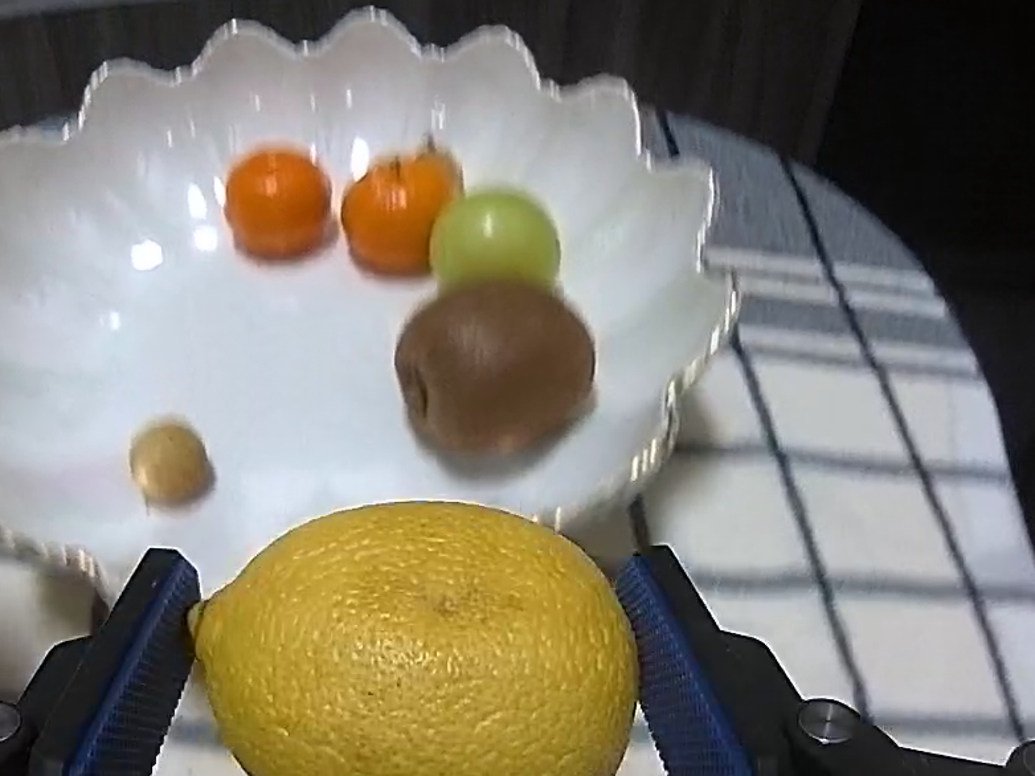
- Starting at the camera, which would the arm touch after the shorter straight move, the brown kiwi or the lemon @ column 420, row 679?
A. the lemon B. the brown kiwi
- A.
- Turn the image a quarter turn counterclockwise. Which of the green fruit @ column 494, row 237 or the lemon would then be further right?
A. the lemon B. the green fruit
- A.
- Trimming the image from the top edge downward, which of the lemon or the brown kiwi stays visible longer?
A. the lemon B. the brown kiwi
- A.
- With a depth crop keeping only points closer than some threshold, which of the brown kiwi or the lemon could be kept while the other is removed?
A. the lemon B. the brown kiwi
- A.
